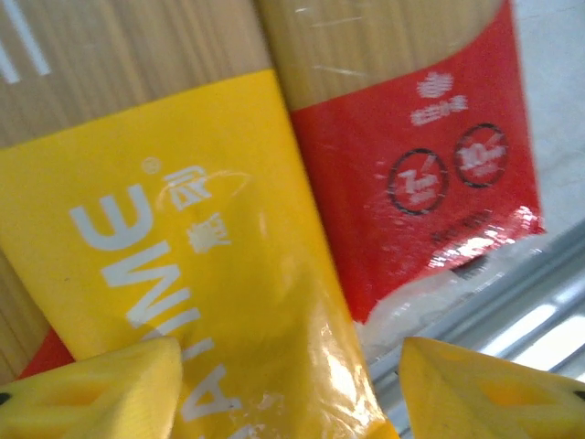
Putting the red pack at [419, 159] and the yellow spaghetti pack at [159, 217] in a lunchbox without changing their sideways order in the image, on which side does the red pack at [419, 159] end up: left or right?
Right.
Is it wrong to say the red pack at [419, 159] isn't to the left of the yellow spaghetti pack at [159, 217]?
No.
